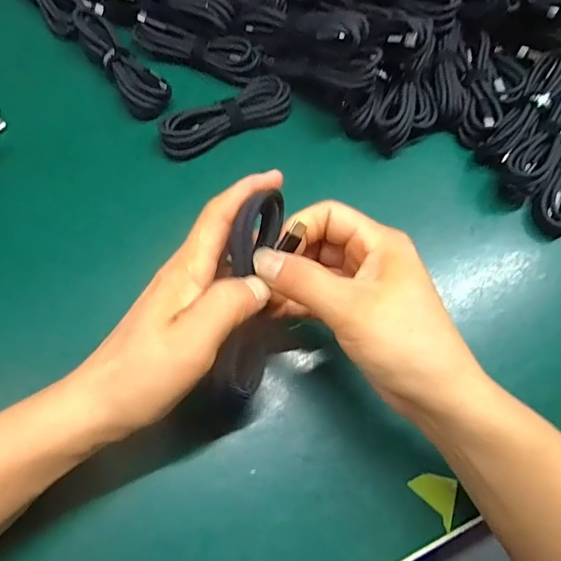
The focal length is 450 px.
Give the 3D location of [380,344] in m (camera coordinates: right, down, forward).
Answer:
(0.044, 0.029, 0.200)

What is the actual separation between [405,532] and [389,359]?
0.13 meters

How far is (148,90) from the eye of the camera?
35.8 cm

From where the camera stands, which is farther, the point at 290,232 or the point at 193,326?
the point at 290,232

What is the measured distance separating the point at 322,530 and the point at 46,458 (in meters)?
0.16

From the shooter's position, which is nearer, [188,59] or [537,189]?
[537,189]

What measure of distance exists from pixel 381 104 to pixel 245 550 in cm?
33.3

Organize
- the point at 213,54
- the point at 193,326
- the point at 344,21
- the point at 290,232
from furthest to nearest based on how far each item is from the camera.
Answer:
the point at 213,54 > the point at 344,21 > the point at 290,232 > the point at 193,326

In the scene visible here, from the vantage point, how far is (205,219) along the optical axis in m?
0.23

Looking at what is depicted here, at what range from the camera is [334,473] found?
27.2cm

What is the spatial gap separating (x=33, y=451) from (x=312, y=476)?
15.4 centimetres

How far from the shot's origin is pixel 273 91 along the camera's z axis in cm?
37.2

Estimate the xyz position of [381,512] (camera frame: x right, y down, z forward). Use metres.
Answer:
(0.060, 0.137, 0.266)

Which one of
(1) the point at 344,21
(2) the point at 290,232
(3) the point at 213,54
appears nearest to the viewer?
(2) the point at 290,232

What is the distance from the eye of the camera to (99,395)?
19.7cm

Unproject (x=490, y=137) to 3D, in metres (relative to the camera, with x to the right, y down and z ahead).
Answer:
(0.169, -0.115, 0.363)

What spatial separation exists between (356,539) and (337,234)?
0.17 meters

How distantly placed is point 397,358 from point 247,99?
0.26 m

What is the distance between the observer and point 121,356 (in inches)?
7.81

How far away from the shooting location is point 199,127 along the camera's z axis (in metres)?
0.35

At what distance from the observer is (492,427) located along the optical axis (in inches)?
7.99

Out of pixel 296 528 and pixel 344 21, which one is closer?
pixel 296 528

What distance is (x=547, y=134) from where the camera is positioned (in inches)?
13.72
